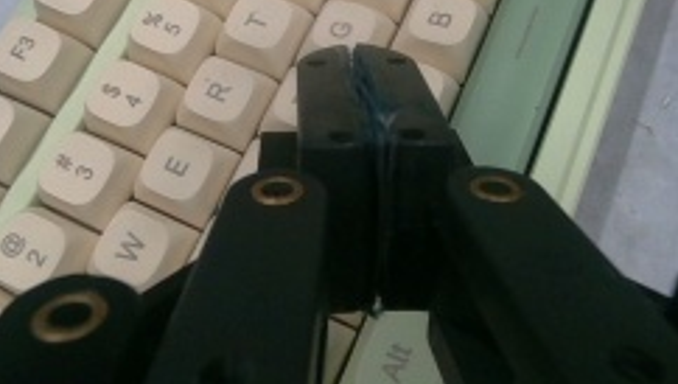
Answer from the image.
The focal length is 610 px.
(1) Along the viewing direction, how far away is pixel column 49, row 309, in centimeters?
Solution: 6.3 cm
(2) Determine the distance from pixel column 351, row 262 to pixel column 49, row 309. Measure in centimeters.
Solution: 4.1 cm
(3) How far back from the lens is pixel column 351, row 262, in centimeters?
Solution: 8.9 cm
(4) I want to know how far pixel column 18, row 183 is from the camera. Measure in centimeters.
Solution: 13.3 cm
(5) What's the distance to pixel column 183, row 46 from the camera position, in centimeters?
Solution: 13.2 cm
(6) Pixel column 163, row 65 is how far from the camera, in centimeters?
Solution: 13.4 cm
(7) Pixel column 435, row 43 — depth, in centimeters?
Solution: 12.8 cm
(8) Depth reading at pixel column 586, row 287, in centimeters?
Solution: 6.3 cm
